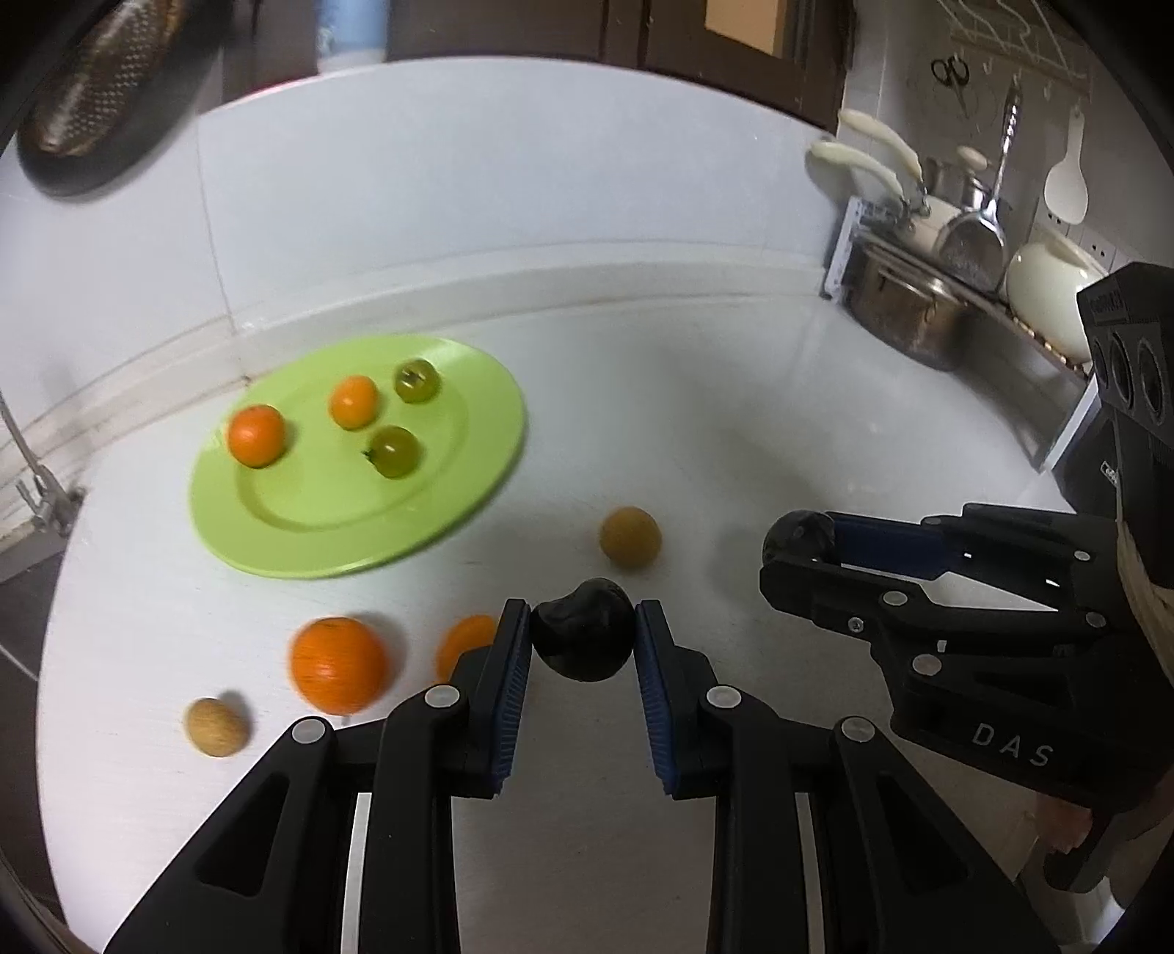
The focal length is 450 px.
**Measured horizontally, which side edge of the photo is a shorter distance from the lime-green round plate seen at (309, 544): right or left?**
left

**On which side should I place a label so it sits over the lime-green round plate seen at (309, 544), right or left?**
left

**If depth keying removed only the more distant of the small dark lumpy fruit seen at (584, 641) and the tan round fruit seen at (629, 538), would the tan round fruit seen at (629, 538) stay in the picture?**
no

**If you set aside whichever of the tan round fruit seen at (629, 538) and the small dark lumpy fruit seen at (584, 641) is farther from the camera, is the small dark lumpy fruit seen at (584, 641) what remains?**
yes

